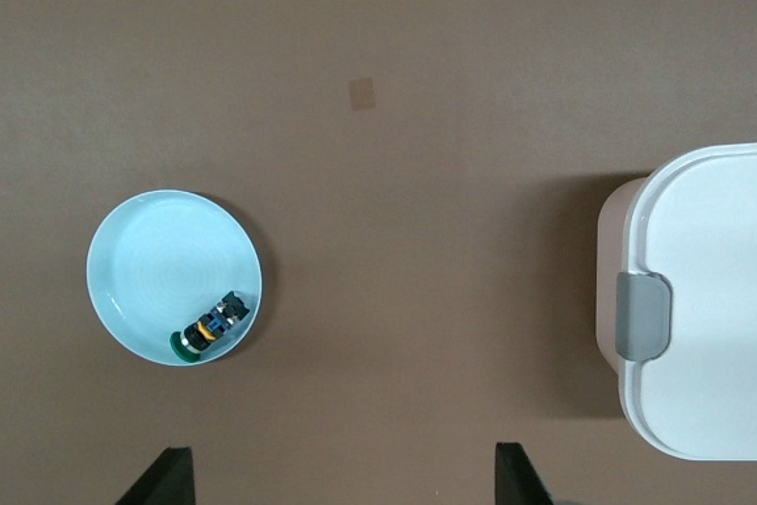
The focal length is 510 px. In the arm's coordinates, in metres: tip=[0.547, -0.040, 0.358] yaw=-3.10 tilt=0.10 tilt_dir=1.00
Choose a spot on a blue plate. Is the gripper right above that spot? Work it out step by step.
Blue plate: at (170, 251)
Spot straight below the gripper: (391, 259)
Gap right in the image ≈ -0.234 m
Gap up in the image ≈ 0.011 m
Image right, in the arm's axes = (cos(yaw), sin(yaw)) = (cos(-3.10), sin(-3.10)) = (-0.999, -0.042)
Image up, in the arm's axes = (-sin(yaw), cos(yaw)) = (0.042, -0.999)
Move = gap right × image right + gap up × image up = -0.234 × (-0.999, -0.042) + 0.011 × (0.042, -0.999) = (0.234, -0.001) m
Goal = tip + move = (0.547, -0.040) + (0.234, -0.001) = (0.781, -0.041) m
Distance to move = √(0.234² + (-0.001)²) = 0.234 m
Lined up (within 0.02 m)? 0.234 ≥ 0.02, so no
